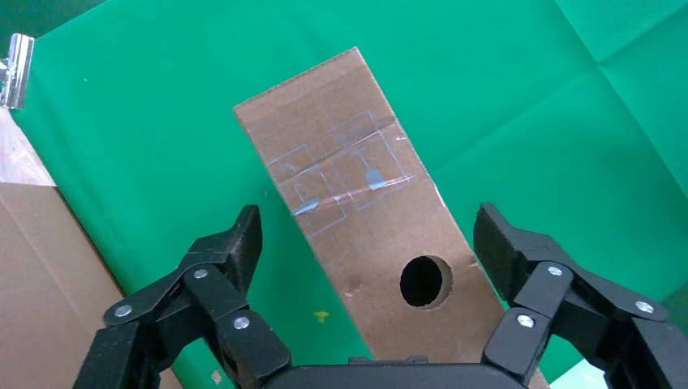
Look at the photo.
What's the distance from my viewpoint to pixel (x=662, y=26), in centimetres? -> I'd say 41.0 cm.
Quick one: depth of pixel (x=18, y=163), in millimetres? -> Estimated at 318 mm.
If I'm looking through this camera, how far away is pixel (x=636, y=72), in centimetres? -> It's 40.7 cm away.
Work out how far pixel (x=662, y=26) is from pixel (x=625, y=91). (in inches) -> Roughly 3.5 in in a straight line.
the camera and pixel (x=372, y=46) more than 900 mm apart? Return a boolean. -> false
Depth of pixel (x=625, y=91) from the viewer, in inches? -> That's 16.0 in.
